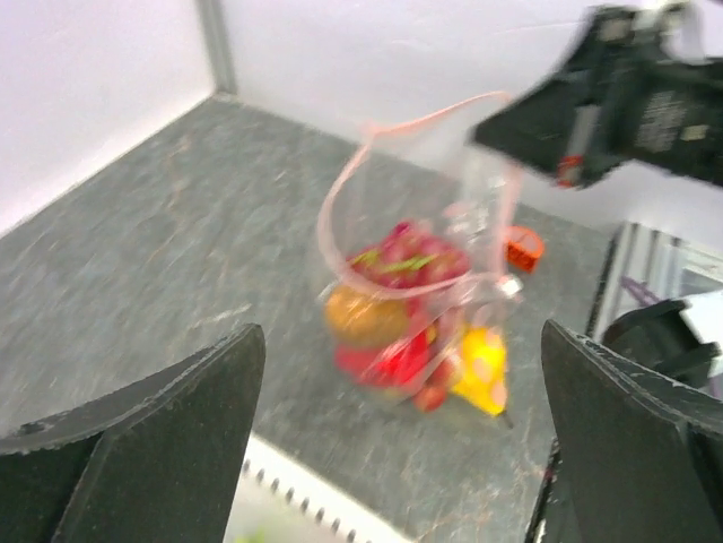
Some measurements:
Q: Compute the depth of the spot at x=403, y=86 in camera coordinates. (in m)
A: about 0.731 meters
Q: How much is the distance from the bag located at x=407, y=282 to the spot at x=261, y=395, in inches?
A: about 9.3 inches
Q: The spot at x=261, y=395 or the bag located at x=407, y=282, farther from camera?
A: the spot at x=261, y=395
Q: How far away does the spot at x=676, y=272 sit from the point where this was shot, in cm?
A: about 62.9 centimeters
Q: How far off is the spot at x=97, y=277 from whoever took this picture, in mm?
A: about 613 millimeters
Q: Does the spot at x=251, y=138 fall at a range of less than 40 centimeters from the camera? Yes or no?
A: no
